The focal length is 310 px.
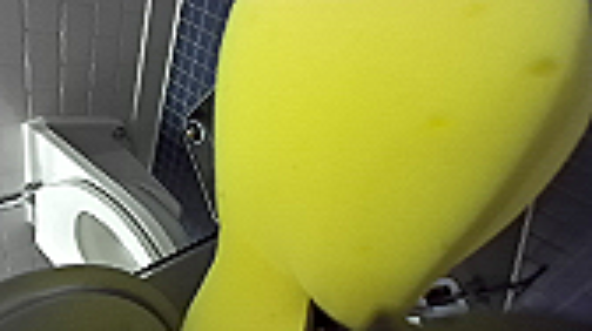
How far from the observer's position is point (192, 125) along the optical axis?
2.251 ft

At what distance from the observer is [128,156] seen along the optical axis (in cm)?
104.9

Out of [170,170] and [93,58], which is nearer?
[93,58]

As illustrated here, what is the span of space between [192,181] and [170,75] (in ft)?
1.306

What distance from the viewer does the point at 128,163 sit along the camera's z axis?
3.361ft

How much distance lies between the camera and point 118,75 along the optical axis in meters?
0.966

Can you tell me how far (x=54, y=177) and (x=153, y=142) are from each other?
15.85 inches

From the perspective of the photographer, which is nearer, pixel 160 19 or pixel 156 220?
pixel 156 220

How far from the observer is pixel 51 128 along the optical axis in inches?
34.42

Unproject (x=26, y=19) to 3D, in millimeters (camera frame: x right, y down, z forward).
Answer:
(-623, -356, 728)

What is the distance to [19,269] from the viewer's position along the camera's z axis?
1050 mm

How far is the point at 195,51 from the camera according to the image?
1.024 m

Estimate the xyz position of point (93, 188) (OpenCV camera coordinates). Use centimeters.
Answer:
(-47.2, 4.9, 74.5)

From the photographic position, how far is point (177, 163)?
3.957 ft

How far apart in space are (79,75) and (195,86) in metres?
0.336

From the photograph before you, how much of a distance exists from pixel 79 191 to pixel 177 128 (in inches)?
18.24

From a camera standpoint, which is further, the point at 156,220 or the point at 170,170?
the point at 170,170
